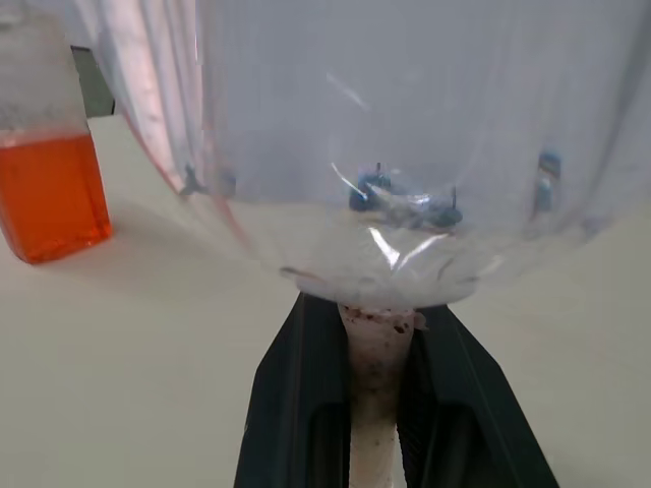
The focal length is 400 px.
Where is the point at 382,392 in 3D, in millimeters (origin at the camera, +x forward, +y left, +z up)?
(71, -11, -26)

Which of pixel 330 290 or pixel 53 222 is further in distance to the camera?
pixel 53 222

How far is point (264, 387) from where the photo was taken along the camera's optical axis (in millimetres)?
60

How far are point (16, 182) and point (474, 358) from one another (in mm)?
260

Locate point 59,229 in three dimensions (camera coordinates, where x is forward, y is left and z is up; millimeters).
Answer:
(247, 164, 9)

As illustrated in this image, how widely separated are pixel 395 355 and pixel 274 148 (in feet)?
0.258

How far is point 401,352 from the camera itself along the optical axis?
0.225 feet

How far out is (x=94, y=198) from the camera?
0.259m

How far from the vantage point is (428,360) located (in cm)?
6.3

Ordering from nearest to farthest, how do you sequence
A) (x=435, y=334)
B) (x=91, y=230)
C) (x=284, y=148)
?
(x=435, y=334) < (x=284, y=148) < (x=91, y=230)

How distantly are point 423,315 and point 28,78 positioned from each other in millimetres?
244

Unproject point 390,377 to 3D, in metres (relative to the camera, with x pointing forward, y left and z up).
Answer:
(0.070, -0.012, -0.023)

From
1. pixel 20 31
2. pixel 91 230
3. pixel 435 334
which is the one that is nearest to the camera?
pixel 435 334

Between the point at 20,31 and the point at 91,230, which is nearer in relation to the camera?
the point at 20,31

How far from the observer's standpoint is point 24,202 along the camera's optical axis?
0.754ft

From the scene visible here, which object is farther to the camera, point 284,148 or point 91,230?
point 91,230

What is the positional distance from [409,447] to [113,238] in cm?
26.7

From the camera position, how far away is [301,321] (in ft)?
0.225

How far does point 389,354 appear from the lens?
2.69 inches

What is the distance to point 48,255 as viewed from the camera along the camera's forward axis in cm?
24.8

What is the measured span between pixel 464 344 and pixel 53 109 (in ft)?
0.832

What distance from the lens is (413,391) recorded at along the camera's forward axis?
6.6 cm
